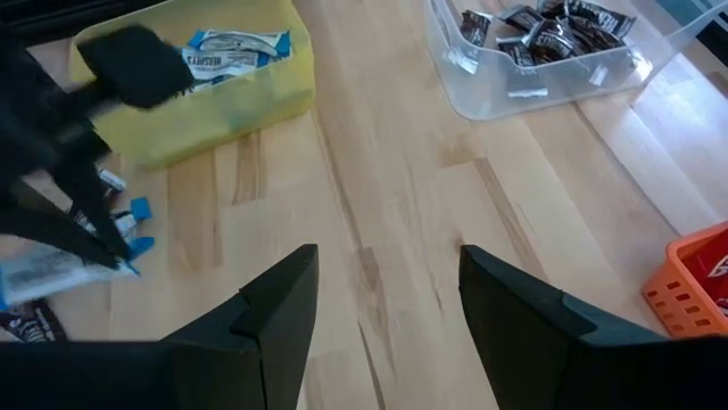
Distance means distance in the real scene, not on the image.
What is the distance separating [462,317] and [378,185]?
117 millimetres

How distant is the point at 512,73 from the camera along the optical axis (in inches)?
10.33

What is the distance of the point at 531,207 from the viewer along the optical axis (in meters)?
0.28

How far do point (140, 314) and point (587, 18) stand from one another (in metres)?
0.44

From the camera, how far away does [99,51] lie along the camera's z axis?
7.02 inches

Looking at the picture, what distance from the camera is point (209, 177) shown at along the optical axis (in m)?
0.32

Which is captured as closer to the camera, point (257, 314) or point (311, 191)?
point (257, 314)

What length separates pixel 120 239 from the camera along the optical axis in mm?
219

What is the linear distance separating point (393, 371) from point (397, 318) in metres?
0.03

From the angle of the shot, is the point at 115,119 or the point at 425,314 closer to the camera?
the point at 425,314

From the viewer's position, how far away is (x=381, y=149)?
0.31m

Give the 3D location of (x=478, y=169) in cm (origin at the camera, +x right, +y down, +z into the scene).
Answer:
(9.3, -2.7, 29.5)

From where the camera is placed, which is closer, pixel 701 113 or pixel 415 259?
pixel 415 259

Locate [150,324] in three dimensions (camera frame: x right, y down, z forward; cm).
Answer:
(-15.1, 8.6, 26.1)

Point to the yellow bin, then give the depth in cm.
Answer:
[229,51], 33.7 cm

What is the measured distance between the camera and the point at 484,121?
31.5 centimetres

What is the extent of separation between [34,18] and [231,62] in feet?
0.94

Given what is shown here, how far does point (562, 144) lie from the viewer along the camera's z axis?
298 mm
